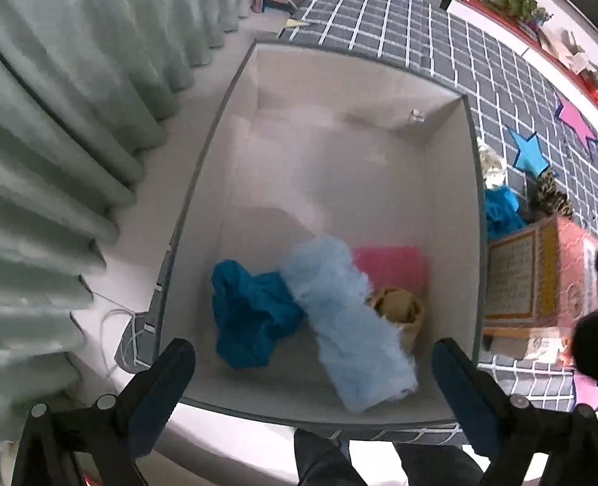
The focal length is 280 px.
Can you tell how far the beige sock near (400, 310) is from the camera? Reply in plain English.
The distance between the camera and the beige sock near (400, 310) comes out to 199 mm.
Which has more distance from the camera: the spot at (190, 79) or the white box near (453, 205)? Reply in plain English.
Looking at the white box near (453, 205) and the spot at (190, 79), the one further back is the spot at (190, 79).
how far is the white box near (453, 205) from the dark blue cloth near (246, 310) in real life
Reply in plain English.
A straight line from the dark blue cloth near (246, 310) to the white box near (453, 205) would be 192 mm long.
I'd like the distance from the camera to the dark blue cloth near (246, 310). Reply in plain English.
The distance between the lens and the dark blue cloth near (246, 310) is 195 mm.
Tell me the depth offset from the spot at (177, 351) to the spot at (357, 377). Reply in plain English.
The depth gap between the spot at (177, 351) and the farther spot at (357, 377) is 61 mm.
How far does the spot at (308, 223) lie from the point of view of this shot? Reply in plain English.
The depth at the spot at (308, 223) is 260 mm.
